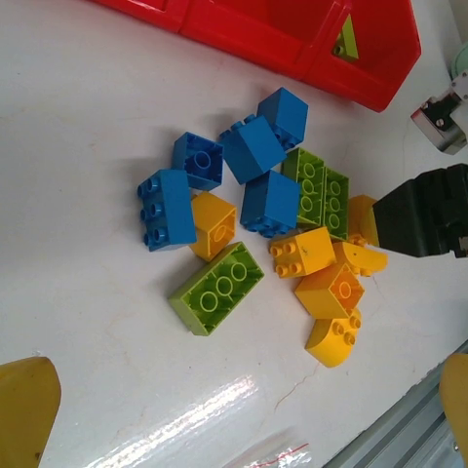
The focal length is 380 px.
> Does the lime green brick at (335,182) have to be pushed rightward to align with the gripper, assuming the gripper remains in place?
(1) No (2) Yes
1
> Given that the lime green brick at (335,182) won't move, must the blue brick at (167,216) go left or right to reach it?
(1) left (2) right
2
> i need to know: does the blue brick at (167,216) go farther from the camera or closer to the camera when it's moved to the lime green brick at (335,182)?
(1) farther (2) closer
1
